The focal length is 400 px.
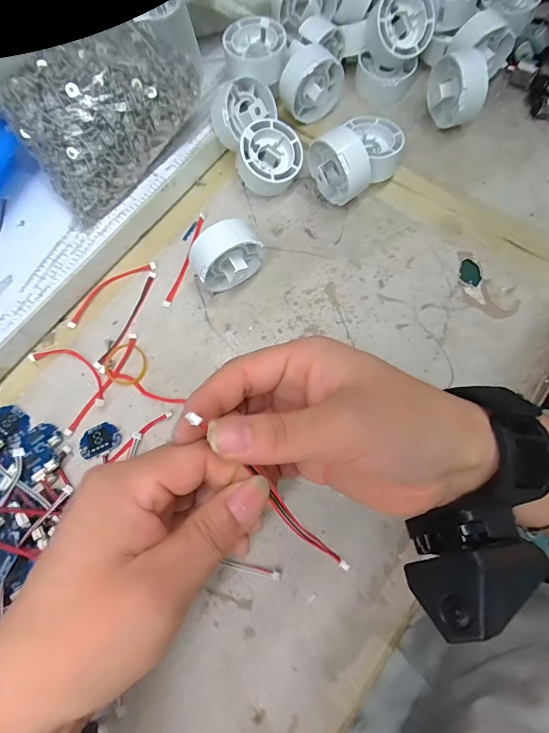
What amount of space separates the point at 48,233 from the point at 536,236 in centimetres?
40.0

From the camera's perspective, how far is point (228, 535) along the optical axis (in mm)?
143

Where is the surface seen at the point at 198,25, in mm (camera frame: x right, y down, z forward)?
(-73, -326, 378)

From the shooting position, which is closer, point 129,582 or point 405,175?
point 129,582

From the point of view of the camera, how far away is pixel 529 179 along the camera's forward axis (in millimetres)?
354

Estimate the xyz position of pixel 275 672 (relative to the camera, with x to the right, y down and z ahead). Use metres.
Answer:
(0.001, 0.184, 0.238)

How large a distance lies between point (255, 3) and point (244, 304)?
280 mm

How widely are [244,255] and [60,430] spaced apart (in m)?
0.188

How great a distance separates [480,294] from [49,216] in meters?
0.353

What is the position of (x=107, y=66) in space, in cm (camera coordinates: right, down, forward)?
(-11.8, -21.1, 27.9)

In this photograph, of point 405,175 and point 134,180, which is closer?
point 134,180

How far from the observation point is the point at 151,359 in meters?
0.309

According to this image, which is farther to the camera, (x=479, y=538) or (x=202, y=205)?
(x=202, y=205)

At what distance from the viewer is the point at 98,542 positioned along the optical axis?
12.3 cm

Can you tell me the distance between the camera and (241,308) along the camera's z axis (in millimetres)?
321

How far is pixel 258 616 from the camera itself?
249mm

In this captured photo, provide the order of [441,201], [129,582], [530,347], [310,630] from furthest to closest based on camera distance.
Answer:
[441,201], [530,347], [310,630], [129,582]

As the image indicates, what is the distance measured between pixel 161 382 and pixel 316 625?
0.194 m

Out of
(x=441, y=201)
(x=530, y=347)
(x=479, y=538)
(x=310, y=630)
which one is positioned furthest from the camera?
(x=441, y=201)

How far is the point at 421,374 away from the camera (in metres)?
0.293

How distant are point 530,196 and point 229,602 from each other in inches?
15.88

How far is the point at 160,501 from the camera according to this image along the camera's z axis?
0.138m

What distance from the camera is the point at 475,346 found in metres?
0.301
